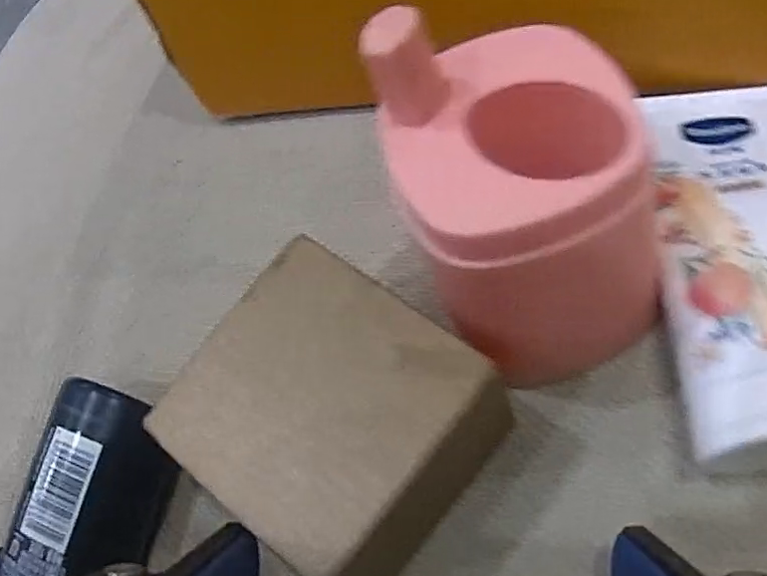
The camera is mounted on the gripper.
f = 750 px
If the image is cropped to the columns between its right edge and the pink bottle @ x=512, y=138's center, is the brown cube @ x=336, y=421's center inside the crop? no
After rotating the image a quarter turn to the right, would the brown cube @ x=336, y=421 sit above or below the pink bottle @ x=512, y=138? above
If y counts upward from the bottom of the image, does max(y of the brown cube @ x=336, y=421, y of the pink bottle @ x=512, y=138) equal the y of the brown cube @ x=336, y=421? no
